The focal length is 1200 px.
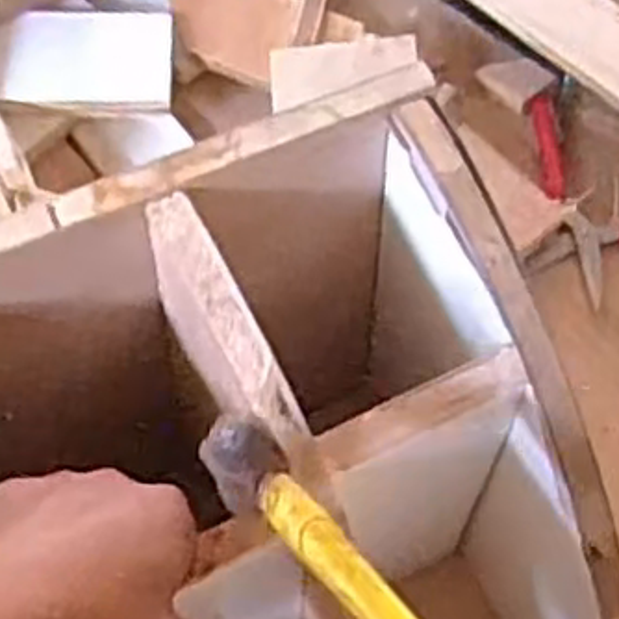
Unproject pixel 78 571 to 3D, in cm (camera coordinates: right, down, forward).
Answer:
(-8.3, 9.5, 43.6)

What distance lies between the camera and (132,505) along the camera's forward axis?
48.6 cm

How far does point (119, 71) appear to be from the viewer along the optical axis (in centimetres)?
94.6

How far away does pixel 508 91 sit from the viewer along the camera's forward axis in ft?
3.179

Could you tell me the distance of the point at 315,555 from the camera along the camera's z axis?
16.67 inches

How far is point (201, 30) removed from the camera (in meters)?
0.947

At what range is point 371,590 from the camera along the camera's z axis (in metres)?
0.420

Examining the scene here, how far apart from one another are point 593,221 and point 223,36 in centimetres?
31.9

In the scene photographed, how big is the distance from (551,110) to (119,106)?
1.106 feet

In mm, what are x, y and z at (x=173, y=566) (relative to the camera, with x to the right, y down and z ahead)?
(-54, 103, 481)

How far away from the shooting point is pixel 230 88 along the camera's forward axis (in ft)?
3.148

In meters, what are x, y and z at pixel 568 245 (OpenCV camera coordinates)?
(0.195, -0.048, 0.900)

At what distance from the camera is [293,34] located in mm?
962

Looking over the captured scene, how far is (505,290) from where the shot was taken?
21.09 inches
